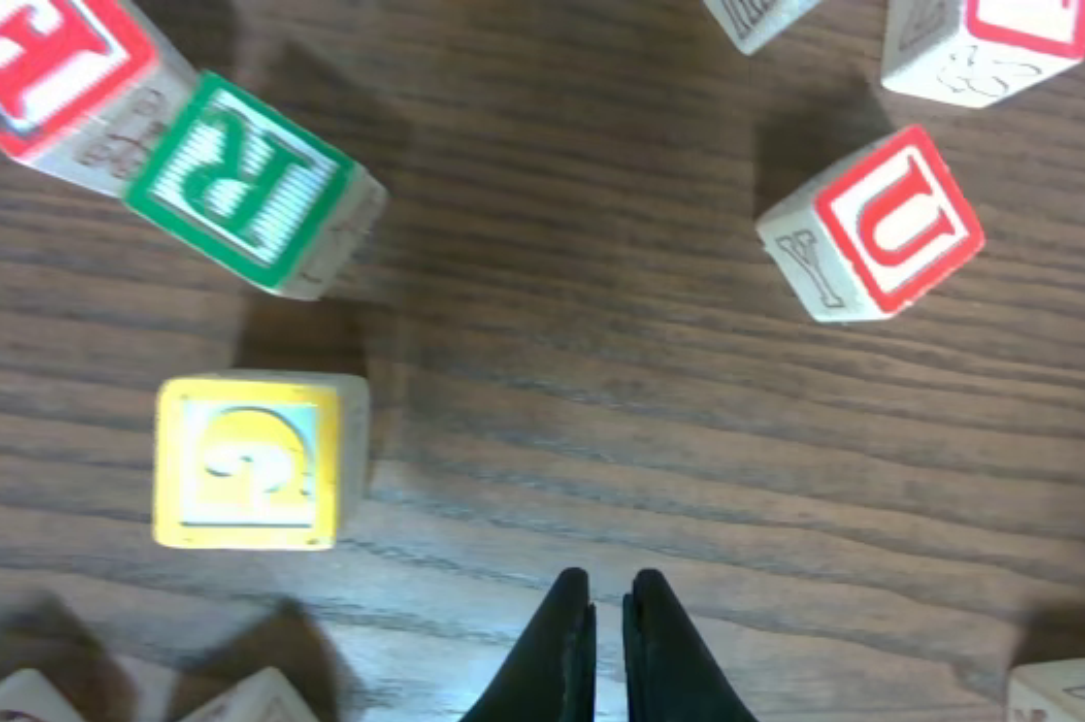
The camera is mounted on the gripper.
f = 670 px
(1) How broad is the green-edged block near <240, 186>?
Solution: about 3.0 centimeters
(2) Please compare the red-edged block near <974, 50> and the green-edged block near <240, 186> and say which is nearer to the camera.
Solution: the green-edged block
